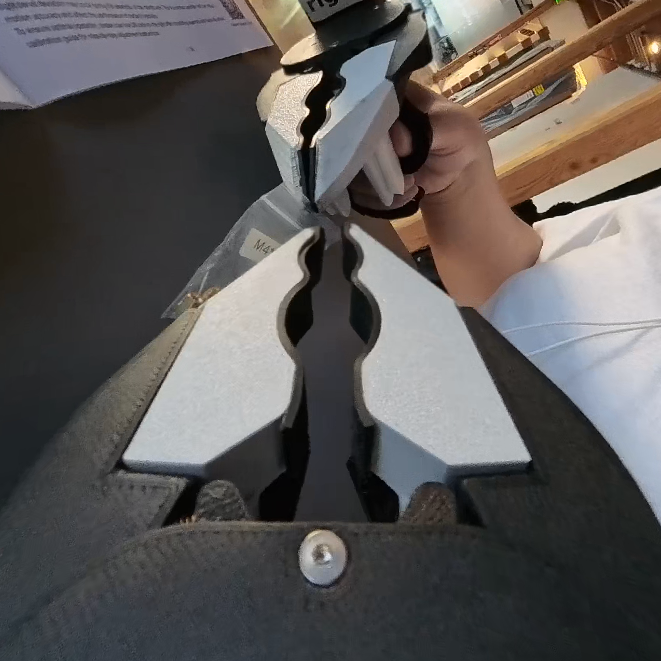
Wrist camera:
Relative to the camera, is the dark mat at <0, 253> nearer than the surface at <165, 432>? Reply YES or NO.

NO.

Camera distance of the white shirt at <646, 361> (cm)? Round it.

20

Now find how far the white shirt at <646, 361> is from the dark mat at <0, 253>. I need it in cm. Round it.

25

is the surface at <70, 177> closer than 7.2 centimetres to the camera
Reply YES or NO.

NO.

